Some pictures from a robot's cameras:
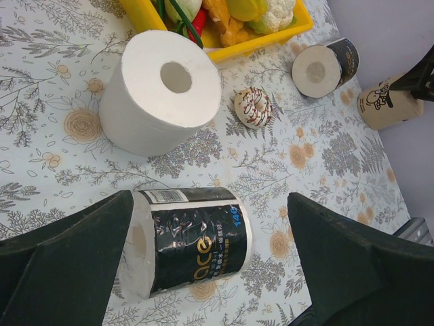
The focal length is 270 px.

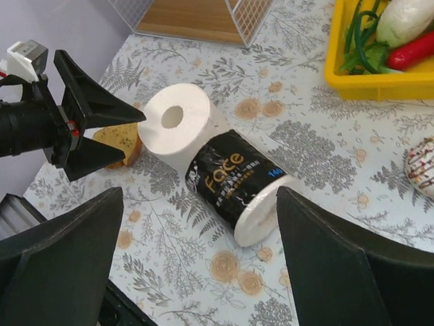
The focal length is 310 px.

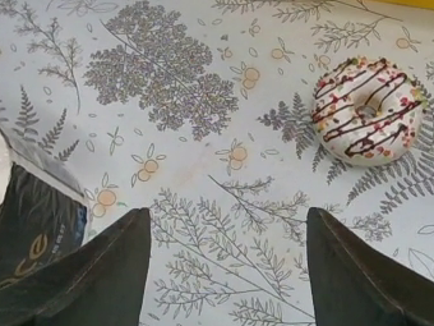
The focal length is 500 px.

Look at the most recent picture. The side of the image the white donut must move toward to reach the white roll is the left.
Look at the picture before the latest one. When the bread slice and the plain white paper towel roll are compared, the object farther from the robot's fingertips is the bread slice.
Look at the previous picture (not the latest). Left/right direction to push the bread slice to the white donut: right.
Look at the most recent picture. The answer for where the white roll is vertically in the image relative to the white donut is down.
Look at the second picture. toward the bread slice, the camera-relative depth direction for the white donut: farther
